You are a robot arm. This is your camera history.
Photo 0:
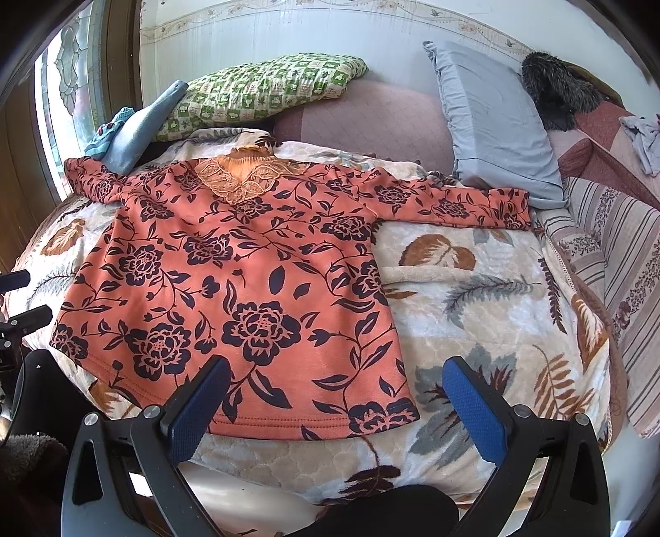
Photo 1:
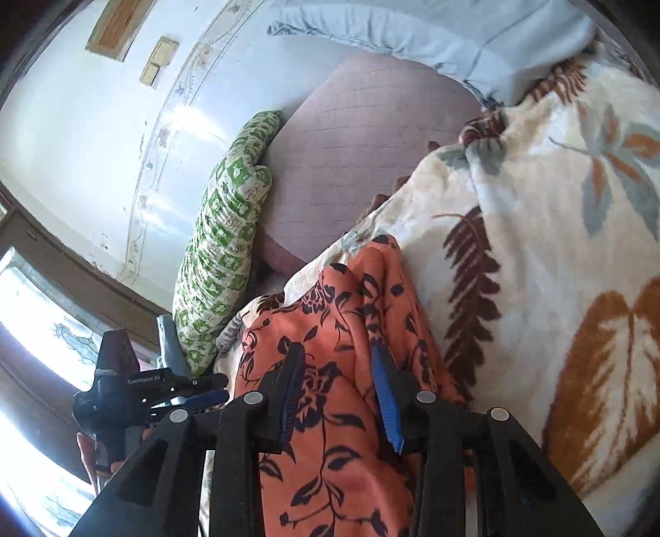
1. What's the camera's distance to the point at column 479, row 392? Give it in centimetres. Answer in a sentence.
Relative to the camera, the point at column 479, row 392 sits at a depth of 14.3 cm.
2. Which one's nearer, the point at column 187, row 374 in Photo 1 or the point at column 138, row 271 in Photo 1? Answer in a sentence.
In the depth comparison of the point at column 187, row 374 in Photo 1 and the point at column 138, row 271 in Photo 1, the closer one is the point at column 187, row 374 in Photo 1.
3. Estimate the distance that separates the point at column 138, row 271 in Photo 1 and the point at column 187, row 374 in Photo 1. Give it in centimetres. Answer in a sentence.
The 3D distance between the point at column 138, row 271 in Photo 1 and the point at column 187, row 374 in Photo 1 comes to 85.5 cm.
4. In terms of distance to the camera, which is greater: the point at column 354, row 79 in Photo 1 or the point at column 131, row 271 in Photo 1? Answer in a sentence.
Of the point at column 354, row 79 in Photo 1 and the point at column 131, row 271 in Photo 1, the more remote from the camera is the point at column 131, row 271 in Photo 1.
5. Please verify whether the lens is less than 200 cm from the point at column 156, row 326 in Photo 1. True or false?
True
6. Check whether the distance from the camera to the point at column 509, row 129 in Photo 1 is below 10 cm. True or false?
False
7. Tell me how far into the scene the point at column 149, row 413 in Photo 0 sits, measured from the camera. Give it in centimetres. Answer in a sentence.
The z-distance from the camera to the point at column 149, row 413 in Photo 0 is 6.1 cm.
